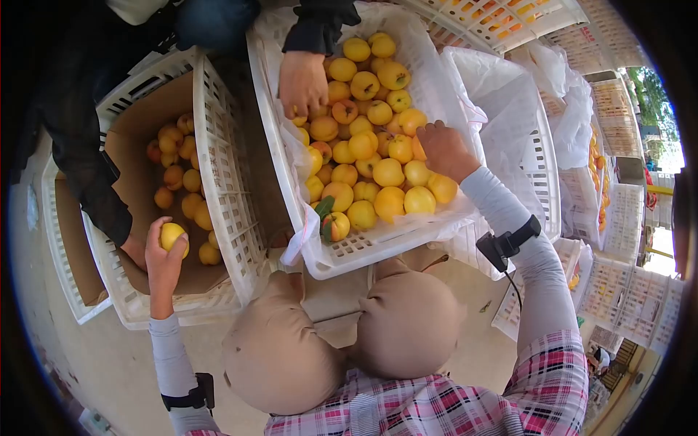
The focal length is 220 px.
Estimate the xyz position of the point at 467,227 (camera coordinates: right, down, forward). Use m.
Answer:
(0.272, 0.008, 0.466)

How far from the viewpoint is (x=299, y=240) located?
31.3 centimetres

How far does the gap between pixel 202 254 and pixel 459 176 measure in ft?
1.992

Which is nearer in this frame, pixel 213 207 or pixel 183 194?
pixel 213 207

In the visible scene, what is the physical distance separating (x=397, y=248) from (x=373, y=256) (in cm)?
4.4

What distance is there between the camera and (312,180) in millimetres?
472

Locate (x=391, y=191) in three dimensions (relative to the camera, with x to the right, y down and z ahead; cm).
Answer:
(8.3, -6.7, 44.5)

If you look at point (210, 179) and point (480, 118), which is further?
point (480, 118)

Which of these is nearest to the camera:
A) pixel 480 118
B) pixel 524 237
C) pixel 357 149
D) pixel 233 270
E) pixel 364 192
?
pixel 524 237

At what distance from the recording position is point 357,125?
47.7cm

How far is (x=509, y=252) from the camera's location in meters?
0.264

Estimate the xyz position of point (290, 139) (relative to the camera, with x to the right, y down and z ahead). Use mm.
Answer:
(-111, -158, 385)

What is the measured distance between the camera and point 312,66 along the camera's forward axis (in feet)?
0.826

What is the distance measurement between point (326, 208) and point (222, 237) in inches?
9.01

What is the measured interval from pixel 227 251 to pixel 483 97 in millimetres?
721

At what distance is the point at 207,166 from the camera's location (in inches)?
10.41

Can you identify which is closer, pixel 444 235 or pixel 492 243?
pixel 492 243

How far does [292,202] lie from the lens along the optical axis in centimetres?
31.1

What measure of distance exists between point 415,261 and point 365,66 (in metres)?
0.555

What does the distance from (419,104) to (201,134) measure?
0.445m

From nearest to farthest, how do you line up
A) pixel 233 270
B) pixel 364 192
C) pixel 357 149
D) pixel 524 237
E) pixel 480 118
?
pixel 524 237 < pixel 233 270 < pixel 480 118 < pixel 357 149 < pixel 364 192

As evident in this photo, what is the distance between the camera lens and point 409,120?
43.1cm

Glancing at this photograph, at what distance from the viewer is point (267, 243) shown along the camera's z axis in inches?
22.65
